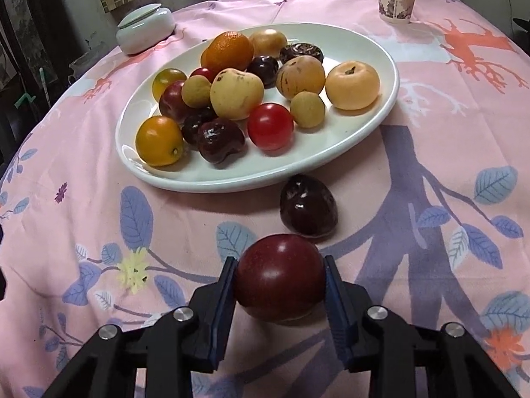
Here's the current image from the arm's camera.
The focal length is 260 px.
Question: Does the dark red plum measure less than 5.9 centimeters from side to side? Answer yes or no.
Answer: Yes.

Question: How far does the dark red plum lie from the point of view of this shot?
Answer: 10.0 centimeters.

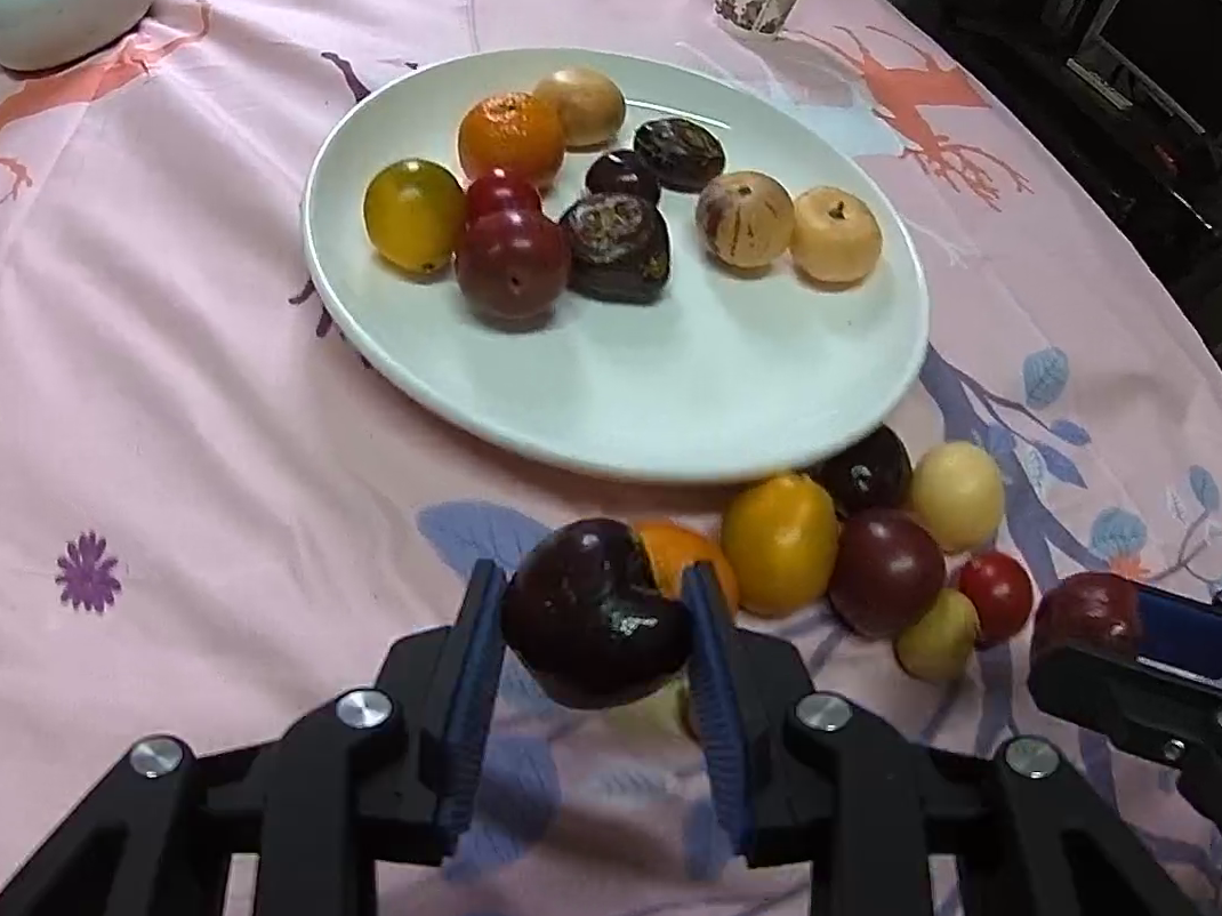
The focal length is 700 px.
Question: Does the dark purple fruit measure less than 1.1 centimeters from side to side? Answer yes or no.
Answer: No.

Question: How far does the dark purple fruit lie from the point of view of this shot?
Answer: 10.5 centimeters.

